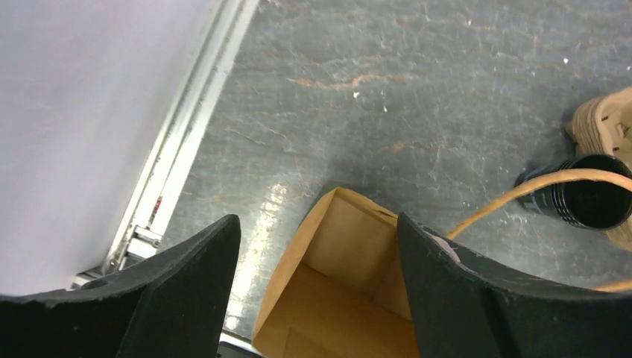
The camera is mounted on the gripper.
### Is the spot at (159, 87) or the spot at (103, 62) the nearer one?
the spot at (103, 62)

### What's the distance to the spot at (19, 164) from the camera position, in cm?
approximately 29.0 centimetres

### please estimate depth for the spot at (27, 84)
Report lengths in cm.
approximately 26.7 centimetres

